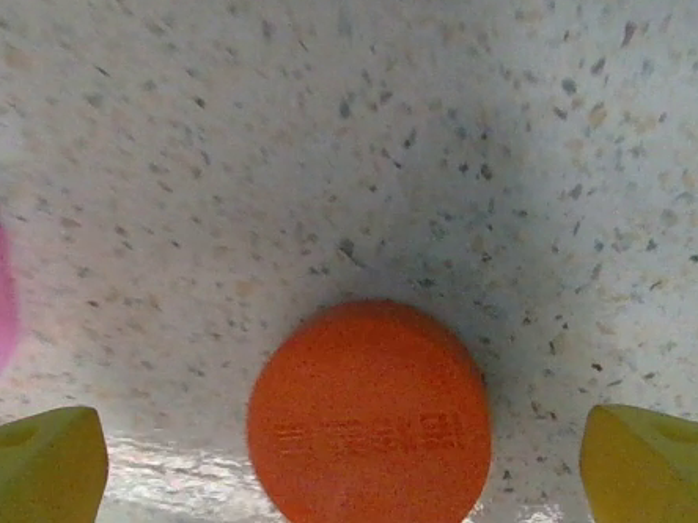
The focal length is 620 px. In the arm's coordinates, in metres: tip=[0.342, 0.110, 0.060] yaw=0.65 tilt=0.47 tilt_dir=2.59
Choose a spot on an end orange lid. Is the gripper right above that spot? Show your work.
End orange lid: at (370, 421)
Going straight down, the gripper lands at: (368, 378)
Offset right in the image ≈ 0.001 m
Offset up in the image ≈ -0.008 m
Image right, in the arm's axes = (cos(yaw), sin(yaw)) = (cos(0.65), sin(0.65)) = (0.796, 0.605)
Image up, in the arm's axes = (-sin(yaw), cos(yaw)) = (-0.605, 0.796)
Move = offset right × image right + offset up × image up = 0.001 × (0.796, 0.605) + (-0.008) × (-0.605, 0.796) = (0.006, -0.006) m
New position = tip + move = (0.342, 0.110) + (0.006, -0.006) = (0.348, 0.104) m
Length of the move = √(0.006² + (-0.006)²) = 0.008 m
Lined up (within 0.02 m)? 0.008 < 0.02, so yes
